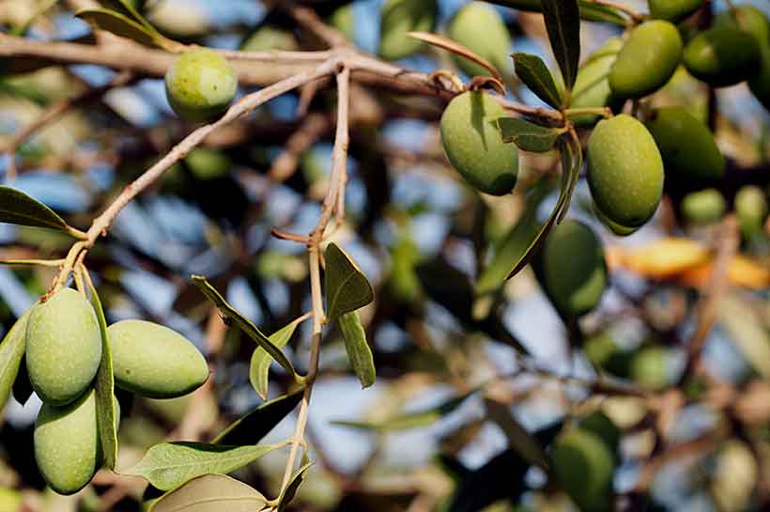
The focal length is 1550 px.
From the camera, how far is the unripe olive at (62,347)? Tell me briefly.
=> Somewhere near 0.319 metres.
Is the narrow green leaf at (105,390) less than 0.6 metres from the camera? (Y/N)
=> Y.
I'd like the distance from the camera to the spot at pixel (206,103). Tell me briefly.
=> Roughly 0.357 metres.
Camera distance of the spot at pixel (195,107)? Tell me briefly.
=> Estimated at 0.358 metres.
How far does the spot at pixel (671,124) lie from the point of view of this shot? Answer in a sentence.
=> The depth is 0.382 metres.
Find the depth of the spot at pixel (568,106). Tell me briefly.
=> Around 0.364 metres.
Kindly provide the distance between the unripe olive at (62,347) and the narrow green leaf at (105,390). Tell me briefly.
=> Just about 0.013 metres.
